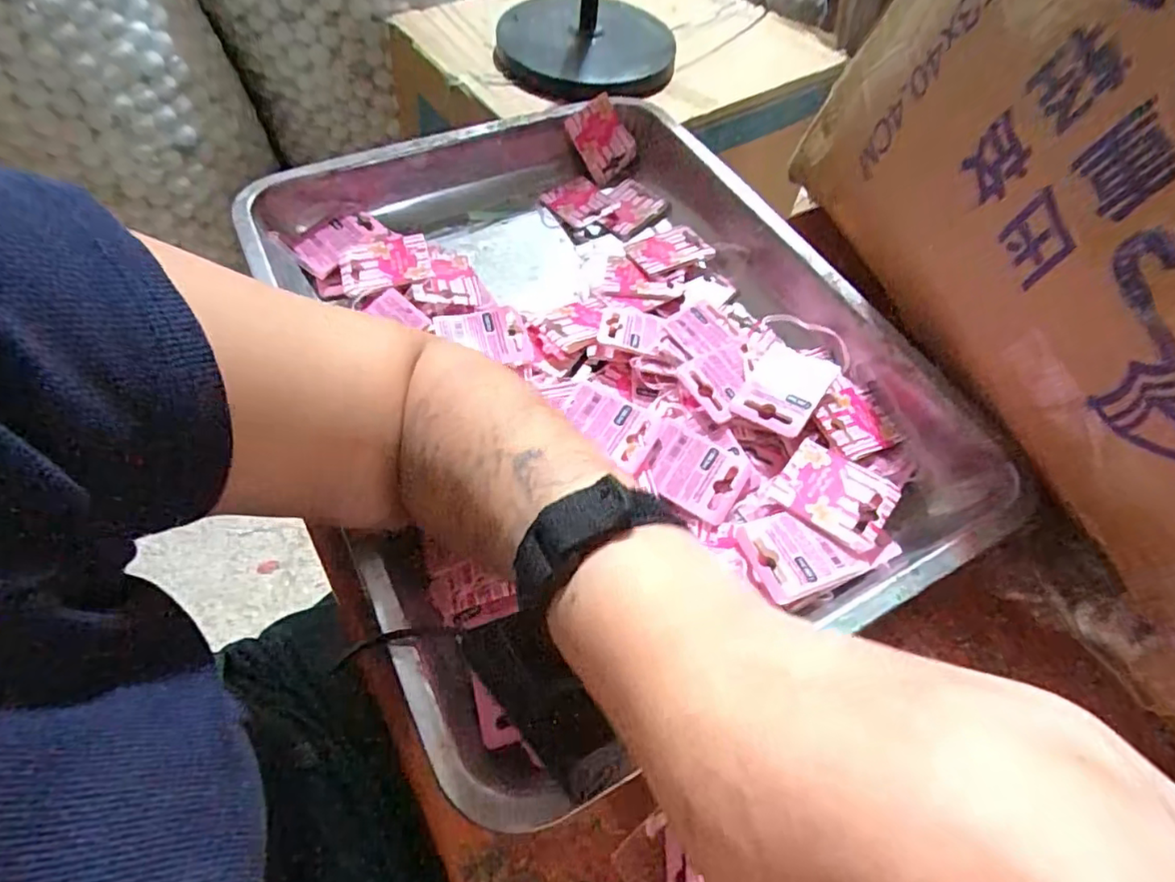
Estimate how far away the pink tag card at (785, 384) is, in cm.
37.5
